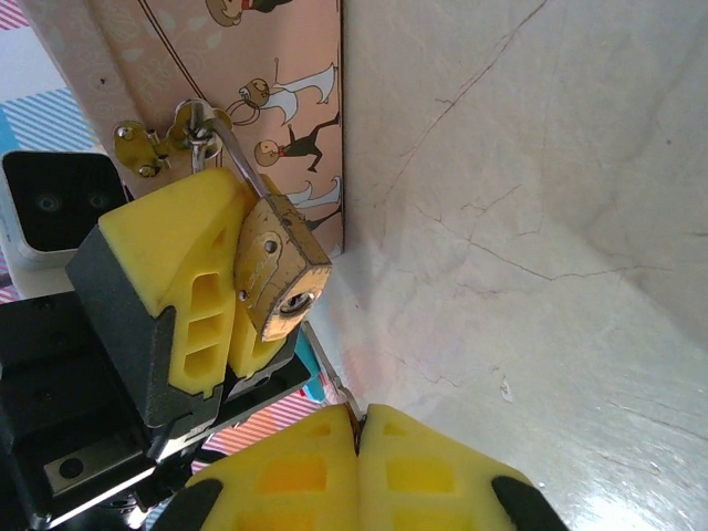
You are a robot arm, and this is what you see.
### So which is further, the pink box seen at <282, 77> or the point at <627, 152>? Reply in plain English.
When the pink box seen at <282, 77> and the point at <627, 152> are compared by camera distance, the farther is the pink box seen at <282, 77>.

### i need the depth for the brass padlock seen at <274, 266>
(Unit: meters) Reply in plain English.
The brass padlock seen at <274, 266> appears at a camera distance of 0.103 meters.

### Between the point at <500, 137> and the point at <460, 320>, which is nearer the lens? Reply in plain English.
The point at <460, 320> and the point at <500, 137> differ in depth, and the closer of them is the point at <500, 137>.

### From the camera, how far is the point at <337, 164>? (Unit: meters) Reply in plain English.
In camera coordinates, the point at <337, 164> has a depth of 0.194 meters.

